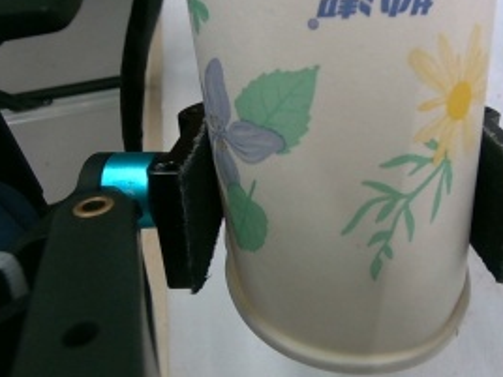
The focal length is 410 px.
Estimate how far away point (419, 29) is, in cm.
6.3
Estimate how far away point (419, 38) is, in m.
0.064
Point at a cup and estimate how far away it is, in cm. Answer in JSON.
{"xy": [342, 14], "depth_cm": 6.1}
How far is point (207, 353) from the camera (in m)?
0.168
